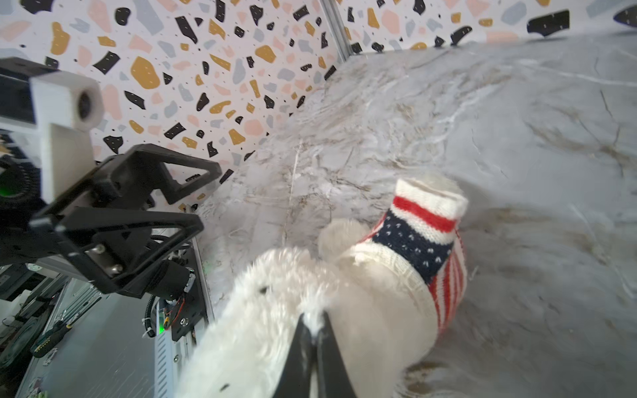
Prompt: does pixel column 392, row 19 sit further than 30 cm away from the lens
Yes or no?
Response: yes

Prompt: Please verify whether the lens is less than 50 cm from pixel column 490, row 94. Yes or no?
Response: yes

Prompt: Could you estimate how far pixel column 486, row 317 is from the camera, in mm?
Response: 215 mm

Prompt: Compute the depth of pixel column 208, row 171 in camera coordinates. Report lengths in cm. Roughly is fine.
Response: 25 cm

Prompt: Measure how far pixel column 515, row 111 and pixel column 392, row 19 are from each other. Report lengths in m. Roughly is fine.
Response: 0.43 m

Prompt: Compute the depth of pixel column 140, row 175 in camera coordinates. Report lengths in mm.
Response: 233 mm

